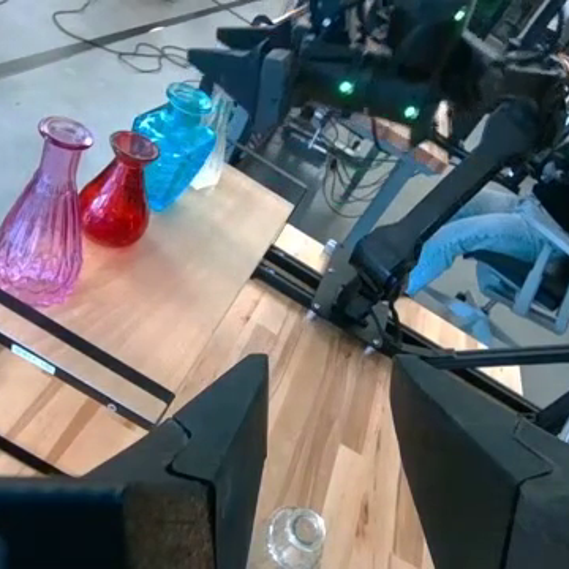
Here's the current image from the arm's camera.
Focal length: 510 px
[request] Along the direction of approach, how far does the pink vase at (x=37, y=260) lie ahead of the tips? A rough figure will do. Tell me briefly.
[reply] Still 28 centimeters.
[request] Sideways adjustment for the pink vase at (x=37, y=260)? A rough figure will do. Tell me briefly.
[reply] 21 centimeters left, approximately.
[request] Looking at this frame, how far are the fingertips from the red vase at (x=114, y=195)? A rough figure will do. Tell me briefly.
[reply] Looks like 41 centimeters.
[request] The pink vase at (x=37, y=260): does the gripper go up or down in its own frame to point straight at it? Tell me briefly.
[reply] You'd move down.
